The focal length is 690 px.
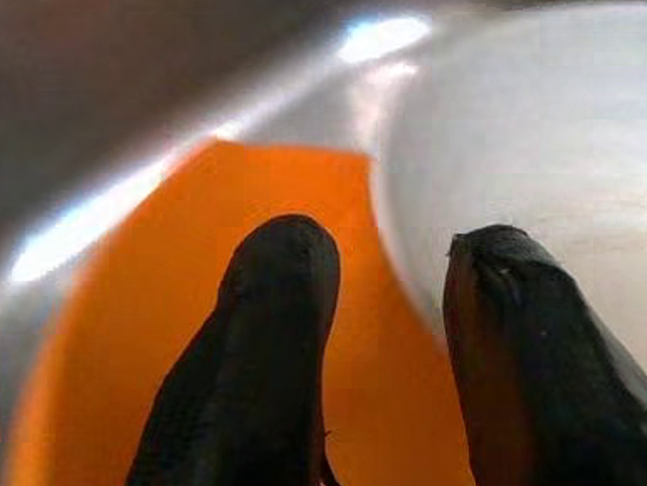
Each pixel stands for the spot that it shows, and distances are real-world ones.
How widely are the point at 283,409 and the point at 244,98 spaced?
23.0 centimetres

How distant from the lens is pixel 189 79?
269 mm

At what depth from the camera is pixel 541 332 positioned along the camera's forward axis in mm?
69

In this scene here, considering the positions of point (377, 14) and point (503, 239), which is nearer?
point (503, 239)

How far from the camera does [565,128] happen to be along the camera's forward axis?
16.4 cm

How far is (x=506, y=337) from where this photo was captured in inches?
2.81

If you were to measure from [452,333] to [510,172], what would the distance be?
0.257 ft

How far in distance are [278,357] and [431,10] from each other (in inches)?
9.36

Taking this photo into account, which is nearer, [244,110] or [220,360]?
[220,360]

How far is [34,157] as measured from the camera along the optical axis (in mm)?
255

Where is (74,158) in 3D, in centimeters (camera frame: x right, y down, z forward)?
(-9.7, -3.3, 26.2)

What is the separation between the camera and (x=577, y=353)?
0.07 meters

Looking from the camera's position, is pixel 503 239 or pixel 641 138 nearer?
pixel 503 239

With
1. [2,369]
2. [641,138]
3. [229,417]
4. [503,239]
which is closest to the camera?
[229,417]

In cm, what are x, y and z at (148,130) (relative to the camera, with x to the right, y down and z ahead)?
(-7.1, -4.5, 27.0)

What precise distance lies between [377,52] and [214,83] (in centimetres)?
7.0

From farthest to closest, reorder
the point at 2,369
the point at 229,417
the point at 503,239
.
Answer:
the point at 2,369 > the point at 503,239 > the point at 229,417

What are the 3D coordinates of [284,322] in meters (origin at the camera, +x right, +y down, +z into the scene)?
(-0.004, 0.008, 0.073)

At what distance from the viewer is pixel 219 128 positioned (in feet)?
0.92

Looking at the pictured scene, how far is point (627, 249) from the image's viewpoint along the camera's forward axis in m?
0.16

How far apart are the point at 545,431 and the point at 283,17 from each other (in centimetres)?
23.7

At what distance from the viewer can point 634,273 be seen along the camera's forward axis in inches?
6.25

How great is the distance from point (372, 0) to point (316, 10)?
2.3cm
